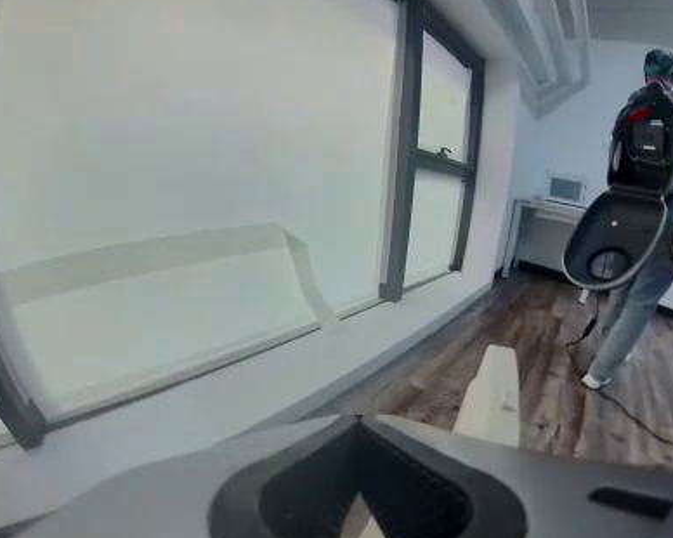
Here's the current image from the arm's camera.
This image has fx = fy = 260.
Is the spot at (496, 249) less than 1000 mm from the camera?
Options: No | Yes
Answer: No
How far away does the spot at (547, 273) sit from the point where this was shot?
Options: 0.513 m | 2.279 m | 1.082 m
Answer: 2.279 m
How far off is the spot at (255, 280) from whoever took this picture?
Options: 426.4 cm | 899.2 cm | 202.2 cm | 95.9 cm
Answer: 95.9 cm
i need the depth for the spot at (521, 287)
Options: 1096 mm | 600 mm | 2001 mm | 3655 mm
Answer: 2001 mm
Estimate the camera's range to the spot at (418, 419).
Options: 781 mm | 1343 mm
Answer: 781 mm
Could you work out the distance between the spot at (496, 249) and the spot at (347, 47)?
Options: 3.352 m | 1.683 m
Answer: 1.683 m
